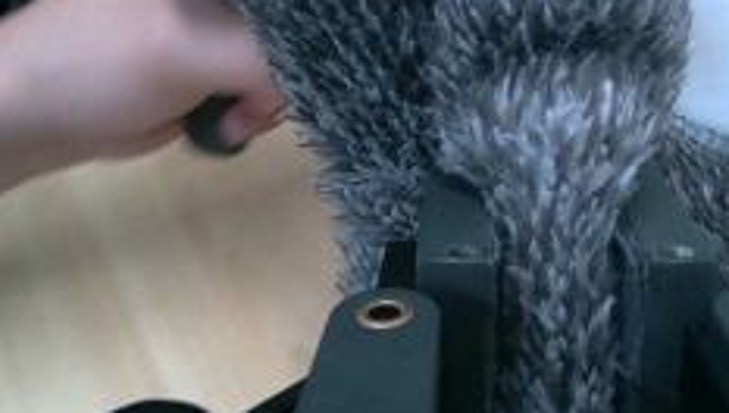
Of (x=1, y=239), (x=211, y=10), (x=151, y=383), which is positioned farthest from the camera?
(x=1, y=239)

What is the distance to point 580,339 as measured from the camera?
7.8 cm

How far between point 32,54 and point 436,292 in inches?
7.71

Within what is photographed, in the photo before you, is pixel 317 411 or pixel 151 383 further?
pixel 151 383

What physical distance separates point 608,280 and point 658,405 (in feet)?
0.050

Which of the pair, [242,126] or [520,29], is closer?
[520,29]

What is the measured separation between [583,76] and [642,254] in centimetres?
2.3

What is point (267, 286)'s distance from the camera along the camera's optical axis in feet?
0.918

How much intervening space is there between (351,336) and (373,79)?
0.128 feet

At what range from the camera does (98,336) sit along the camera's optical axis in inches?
11.88

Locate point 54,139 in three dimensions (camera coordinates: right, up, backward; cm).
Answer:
(-10.0, 2.3, -24.3)

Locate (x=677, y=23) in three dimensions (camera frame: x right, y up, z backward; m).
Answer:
(0.040, 0.023, -0.080)

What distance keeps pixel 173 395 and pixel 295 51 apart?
20.7 cm

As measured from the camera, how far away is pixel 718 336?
65mm

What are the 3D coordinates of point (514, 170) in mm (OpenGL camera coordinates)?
(18, 4, -81)

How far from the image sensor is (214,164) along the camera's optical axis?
12.99 inches

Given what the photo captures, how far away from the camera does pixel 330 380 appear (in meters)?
0.063

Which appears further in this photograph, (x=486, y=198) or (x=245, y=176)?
(x=245, y=176)

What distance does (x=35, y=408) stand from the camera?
295 millimetres

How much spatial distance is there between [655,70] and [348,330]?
0.164 feet

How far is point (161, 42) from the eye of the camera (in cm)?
20.8

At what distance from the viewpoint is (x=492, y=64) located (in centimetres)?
8.4

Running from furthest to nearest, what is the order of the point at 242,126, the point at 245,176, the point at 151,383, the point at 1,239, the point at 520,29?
the point at 1,239
the point at 245,176
the point at 151,383
the point at 242,126
the point at 520,29
